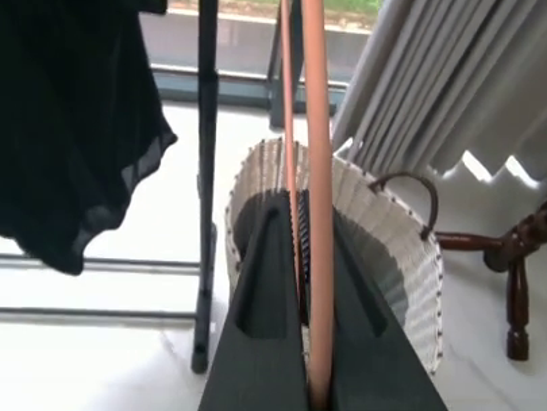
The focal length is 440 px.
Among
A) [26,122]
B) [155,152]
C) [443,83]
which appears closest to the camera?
[26,122]

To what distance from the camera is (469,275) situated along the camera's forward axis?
4.593 feet

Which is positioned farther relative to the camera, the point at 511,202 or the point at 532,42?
the point at 511,202

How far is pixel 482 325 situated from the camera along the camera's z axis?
1.315 m

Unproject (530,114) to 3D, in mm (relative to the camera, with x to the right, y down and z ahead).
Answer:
(771, -276, 1349)

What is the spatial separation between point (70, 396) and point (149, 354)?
198 mm

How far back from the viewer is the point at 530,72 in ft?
4.079

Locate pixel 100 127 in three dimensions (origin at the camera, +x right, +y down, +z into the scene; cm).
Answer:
(-27.5, -12.4, 68.3)

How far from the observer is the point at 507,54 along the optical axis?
116.7 centimetres

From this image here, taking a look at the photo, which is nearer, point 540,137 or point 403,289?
point 403,289

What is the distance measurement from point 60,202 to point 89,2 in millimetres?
318

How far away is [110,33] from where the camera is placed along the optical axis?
1.940ft

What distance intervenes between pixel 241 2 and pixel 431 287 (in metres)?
0.940

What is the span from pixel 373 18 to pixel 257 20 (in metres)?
0.347

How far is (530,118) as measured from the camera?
4.469 ft

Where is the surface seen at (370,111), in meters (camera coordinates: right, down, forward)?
(0.285, -0.281, 1.318)

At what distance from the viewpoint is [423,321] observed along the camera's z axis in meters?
0.860

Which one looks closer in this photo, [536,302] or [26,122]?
[26,122]

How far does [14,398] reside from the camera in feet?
3.175

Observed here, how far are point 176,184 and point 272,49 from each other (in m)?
0.534

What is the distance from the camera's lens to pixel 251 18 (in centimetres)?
130.9

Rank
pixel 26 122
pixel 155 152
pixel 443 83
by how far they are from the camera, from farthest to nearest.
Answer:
pixel 443 83 → pixel 155 152 → pixel 26 122

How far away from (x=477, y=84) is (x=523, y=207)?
1.905ft
